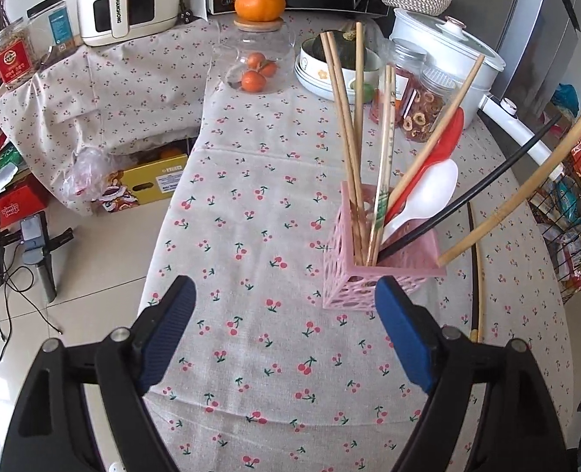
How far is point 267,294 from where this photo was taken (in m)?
0.249

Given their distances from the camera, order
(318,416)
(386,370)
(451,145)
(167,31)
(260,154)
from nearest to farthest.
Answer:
(451,145) < (318,416) < (386,370) < (260,154) < (167,31)

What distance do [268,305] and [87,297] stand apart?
532 mm

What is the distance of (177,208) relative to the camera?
0.937 feet

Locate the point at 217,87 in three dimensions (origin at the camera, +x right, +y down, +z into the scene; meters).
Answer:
(-0.137, -0.276, 0.431)

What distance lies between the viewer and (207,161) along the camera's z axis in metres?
0.319

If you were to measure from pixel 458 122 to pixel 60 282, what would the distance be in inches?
31.96

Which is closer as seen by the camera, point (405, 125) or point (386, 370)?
point (386, 370)

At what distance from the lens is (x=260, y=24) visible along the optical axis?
0.313 m

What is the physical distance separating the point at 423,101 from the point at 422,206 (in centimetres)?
24.8

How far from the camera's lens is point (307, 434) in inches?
7.19

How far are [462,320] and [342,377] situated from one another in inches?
5.97

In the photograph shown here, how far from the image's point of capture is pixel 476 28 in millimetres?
397

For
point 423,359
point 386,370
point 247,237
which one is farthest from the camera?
point 247,237

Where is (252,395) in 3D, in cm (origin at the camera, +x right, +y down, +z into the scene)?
(-3.1, 13.7, 19.8)

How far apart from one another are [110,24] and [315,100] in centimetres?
43.8

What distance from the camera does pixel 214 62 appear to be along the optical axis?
0.444 meters

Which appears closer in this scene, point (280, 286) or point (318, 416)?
point (318, 416)

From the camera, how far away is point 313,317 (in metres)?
0.241

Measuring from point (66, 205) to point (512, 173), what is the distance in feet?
3.450

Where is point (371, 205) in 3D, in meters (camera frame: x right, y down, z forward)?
(0.066, -0.024, 0.212)

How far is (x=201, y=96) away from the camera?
52.4 cm

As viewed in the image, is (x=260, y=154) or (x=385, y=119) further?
(x=260, y=154)
